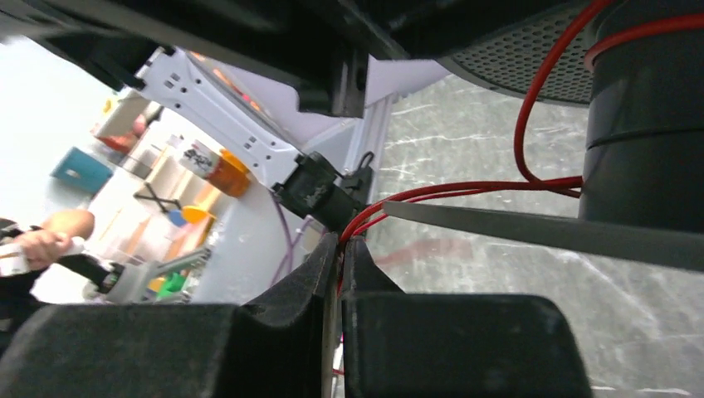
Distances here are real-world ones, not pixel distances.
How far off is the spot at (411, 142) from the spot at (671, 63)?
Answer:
51.3 centimetres
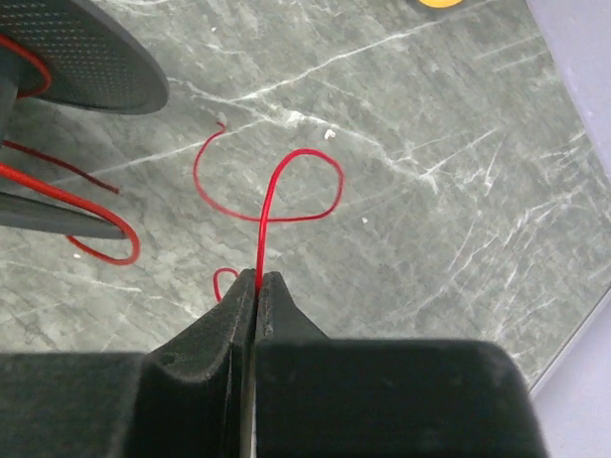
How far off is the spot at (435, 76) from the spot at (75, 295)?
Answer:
33.8 centimetres
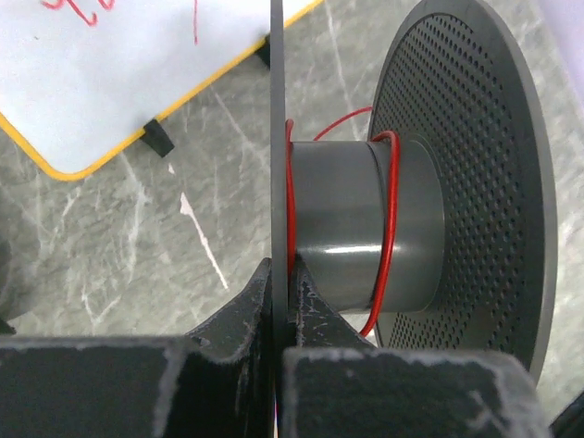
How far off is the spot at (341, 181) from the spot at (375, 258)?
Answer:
3.2 centimetres
